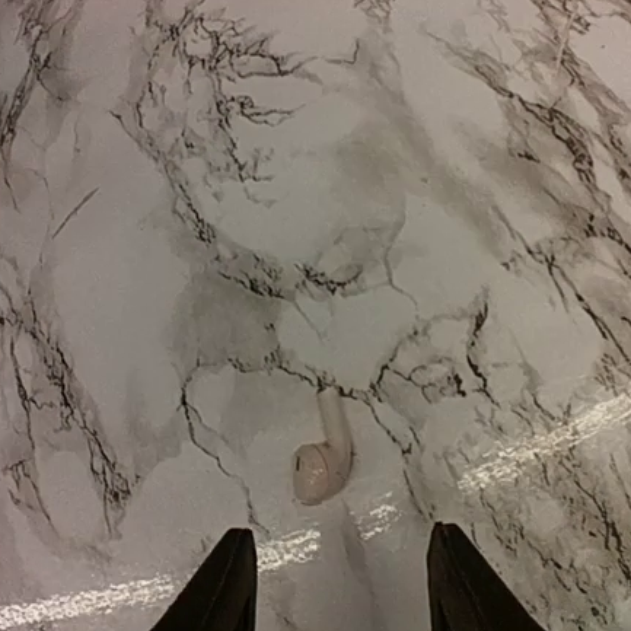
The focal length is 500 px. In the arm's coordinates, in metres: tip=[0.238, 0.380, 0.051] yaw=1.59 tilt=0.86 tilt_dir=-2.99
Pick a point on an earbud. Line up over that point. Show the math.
Earbud: pixel (324, 461)
Where the gripper would land: (365, 536)
Gap right in the image ≈ -0.012 m
Gap up in the image ≈ 0.022 m
Image right, in the arm's axes = (cos(yaw), sin(yaw)) = (cos(1.59), sin(1.59)) = (-0.019, 1.000)
Image up, in the arm's axes = (-sin(yaw), cos(yaw)) = (-1.000, -0.019)
Move = gap right × image right + gap up × image up = -0.012 × (-0.019, 1.000) + 0.022 × (-1.000, -0.019) = (-0.022, -0.012) m
Target = tip + move = (0.238, 0.380) + (-0.022, -0.012) = (0.216, 0.368) m
Length of the move = √((-0.022)² + (-0.012)²) = 0.025 m
Lined up already (within 0.02 m)? 0.025 ≥ 0.02, so no
